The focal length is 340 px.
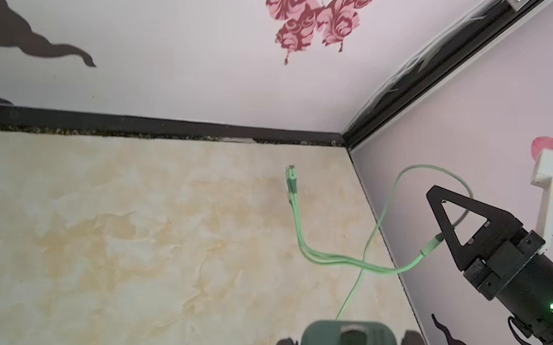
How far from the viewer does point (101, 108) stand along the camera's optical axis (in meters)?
0.457

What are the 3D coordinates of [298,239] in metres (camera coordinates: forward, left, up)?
(0.507, -0.035, -0.091)

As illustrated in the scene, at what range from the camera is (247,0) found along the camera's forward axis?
1.309 feet

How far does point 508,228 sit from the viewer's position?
27.2cm

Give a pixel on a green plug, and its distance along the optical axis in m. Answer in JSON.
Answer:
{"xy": [292, 180], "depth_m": 0.557}

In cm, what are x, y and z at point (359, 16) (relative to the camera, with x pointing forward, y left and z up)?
(47.0, -11.9, 20.8)

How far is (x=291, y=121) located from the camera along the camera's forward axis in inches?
25.03

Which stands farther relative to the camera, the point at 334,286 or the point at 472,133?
the point at 472,133

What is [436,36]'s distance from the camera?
1.834 ft

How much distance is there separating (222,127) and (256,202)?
0.429ft

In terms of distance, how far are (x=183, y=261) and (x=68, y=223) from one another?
111 mm

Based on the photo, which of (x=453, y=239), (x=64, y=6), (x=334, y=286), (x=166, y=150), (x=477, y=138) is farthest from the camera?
(x=477, y=138)

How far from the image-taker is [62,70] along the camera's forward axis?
0.404m

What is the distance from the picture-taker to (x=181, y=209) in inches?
17.23

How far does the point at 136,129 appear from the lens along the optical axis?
0.473m

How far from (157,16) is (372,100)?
435 mm

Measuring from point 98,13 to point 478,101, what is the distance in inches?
21.70
